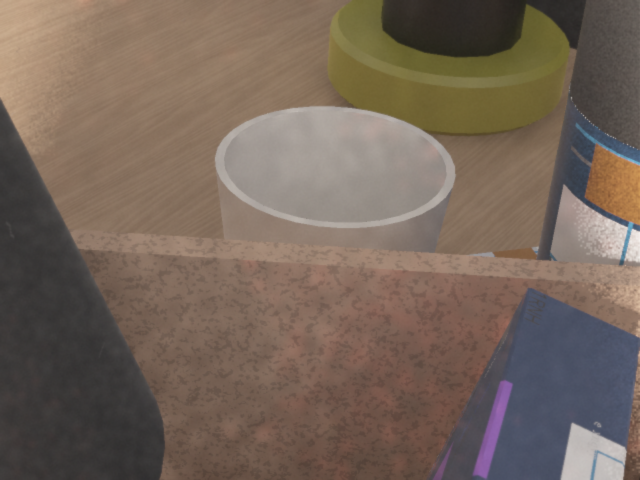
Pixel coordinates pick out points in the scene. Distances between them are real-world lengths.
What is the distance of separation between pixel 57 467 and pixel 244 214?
6.09 inches

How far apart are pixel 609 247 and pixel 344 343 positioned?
0.270 ft

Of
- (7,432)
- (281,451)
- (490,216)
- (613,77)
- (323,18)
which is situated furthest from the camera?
(323,18)

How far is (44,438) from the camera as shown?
230 millimetres

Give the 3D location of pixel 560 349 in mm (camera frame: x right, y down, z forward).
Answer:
(56, 25, 275)

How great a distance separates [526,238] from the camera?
562 millimetres

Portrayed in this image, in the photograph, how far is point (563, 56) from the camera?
0.658m

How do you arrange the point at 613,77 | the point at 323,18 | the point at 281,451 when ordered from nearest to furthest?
the point at 613,77 → the point at 281,451 → the point at 323,18

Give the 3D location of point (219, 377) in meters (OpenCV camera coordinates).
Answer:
(-0.029, 0.040, 0.348)

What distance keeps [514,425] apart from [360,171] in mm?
203

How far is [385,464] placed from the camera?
36.5 centimetres

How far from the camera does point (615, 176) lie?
0.336 meters

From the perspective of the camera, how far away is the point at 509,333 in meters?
0.288

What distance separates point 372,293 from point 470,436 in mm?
70

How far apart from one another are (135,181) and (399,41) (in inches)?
6.74

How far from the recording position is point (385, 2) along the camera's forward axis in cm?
65.9

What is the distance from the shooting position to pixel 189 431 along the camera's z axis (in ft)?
1.183

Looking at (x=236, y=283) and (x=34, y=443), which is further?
(x=236, y=283)

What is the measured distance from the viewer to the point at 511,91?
0.631m

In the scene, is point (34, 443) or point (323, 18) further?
point (323, 18)

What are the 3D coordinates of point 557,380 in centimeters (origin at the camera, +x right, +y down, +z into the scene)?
(5.3, 3.1, 26.5)

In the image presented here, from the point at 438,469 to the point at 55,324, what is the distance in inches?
4.80

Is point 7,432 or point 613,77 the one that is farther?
point 613,77
